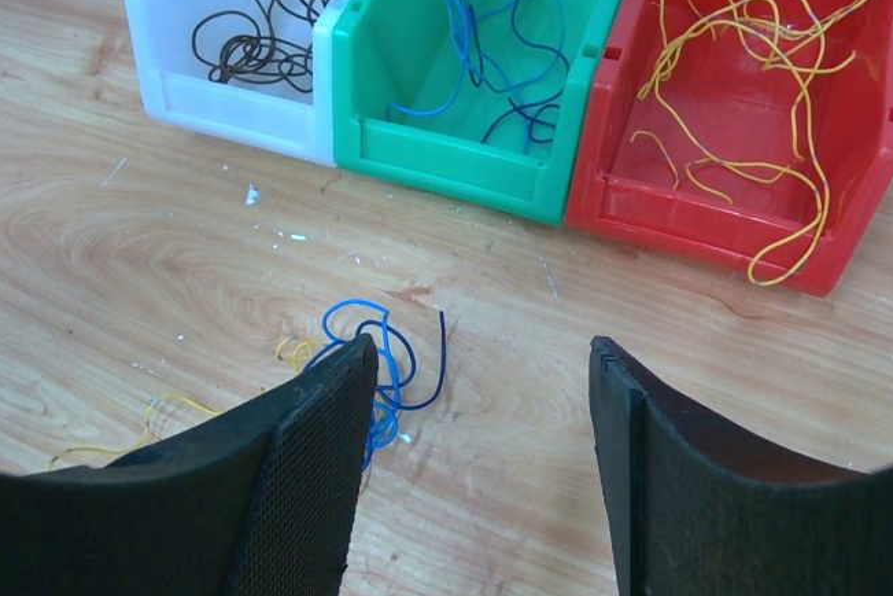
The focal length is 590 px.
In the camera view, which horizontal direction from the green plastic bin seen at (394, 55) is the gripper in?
right
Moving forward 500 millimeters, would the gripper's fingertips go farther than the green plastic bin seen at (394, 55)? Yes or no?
Yes.
